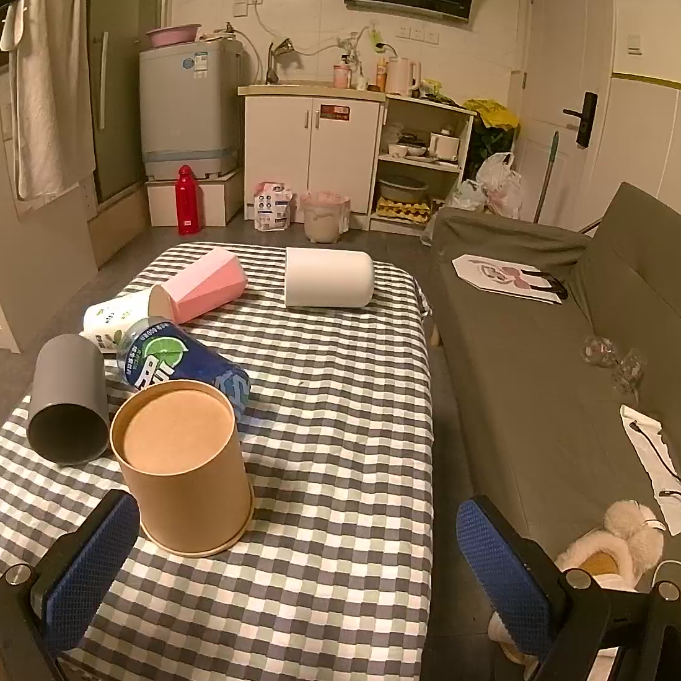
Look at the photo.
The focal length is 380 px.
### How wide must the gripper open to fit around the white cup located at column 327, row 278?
approx. 0.068 m

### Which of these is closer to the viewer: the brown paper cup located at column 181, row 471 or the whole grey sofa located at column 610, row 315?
the brown paper cup

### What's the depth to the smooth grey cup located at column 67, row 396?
approx. 0.243 m

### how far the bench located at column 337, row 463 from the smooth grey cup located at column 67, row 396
approx. 0.212 m

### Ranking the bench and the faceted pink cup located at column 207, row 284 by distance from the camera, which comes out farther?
the faceted pink cup

